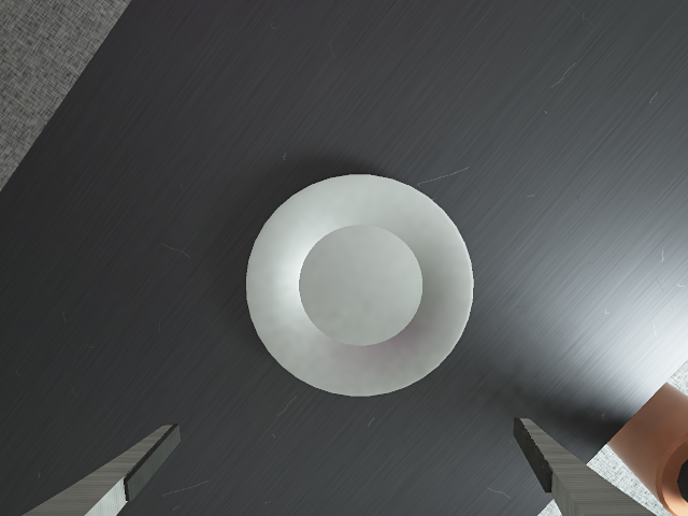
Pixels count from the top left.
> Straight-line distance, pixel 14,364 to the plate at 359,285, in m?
0.281 m.
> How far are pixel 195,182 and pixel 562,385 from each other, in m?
0.333 m.
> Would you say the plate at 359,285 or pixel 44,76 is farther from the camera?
Pixel 44,76.
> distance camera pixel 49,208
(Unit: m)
0.342 m.
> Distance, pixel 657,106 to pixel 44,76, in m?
1.105 m.
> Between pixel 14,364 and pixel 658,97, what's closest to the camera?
Pixel 658,97.
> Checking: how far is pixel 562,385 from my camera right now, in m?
0.337 m.
